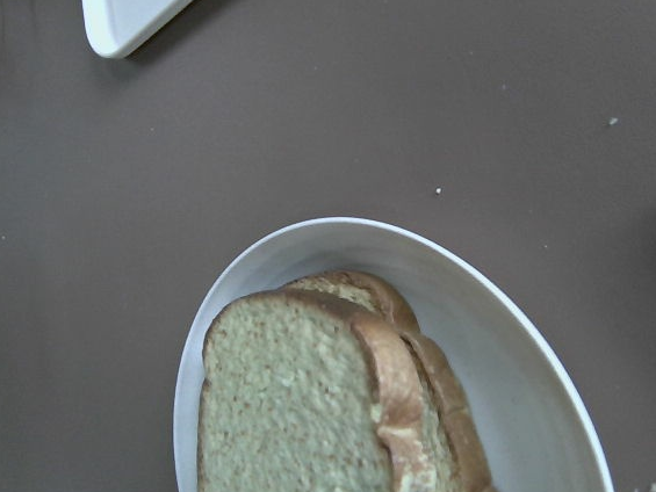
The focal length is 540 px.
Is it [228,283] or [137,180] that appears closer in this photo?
[228,283]

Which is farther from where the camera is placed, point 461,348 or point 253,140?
point 253,140

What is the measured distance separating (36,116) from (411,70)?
33.8cm

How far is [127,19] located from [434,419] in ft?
0.998

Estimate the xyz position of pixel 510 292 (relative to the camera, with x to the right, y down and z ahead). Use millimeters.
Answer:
(65, 17, 190)

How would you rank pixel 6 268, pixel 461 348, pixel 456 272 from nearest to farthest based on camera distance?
pixel 456 272, pixel 461 348, pixel 6 268

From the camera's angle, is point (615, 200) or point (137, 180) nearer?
point (615, 200)

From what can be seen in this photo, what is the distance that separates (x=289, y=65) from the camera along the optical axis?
0.256 m

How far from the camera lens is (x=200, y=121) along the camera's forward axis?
0.299 meters

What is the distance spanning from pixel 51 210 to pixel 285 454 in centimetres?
31.2

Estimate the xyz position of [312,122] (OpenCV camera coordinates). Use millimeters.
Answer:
(-7, -57, 248)

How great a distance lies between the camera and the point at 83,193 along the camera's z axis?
38.1 cm

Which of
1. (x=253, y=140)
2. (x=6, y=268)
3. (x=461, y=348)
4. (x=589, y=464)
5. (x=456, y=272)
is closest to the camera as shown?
(x=589, y=464)

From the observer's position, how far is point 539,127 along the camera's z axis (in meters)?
0.183

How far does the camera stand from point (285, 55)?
0.259 meters

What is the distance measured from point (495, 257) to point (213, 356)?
0.386ft

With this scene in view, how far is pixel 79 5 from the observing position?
383mm

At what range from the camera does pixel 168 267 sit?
31.8cm

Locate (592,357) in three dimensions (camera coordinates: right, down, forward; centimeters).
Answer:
(8.6, 3.7, 17.3)

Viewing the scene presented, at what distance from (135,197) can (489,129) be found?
23.2 centimetres

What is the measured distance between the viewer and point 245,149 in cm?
27.6

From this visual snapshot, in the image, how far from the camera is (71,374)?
392mm
